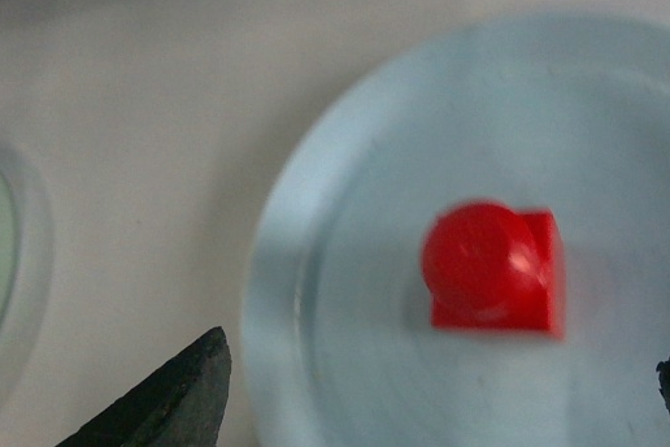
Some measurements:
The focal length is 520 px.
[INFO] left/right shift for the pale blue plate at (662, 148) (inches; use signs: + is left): -3
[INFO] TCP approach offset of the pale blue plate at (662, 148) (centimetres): 7
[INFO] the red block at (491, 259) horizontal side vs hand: right
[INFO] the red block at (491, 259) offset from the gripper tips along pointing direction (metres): 0.02
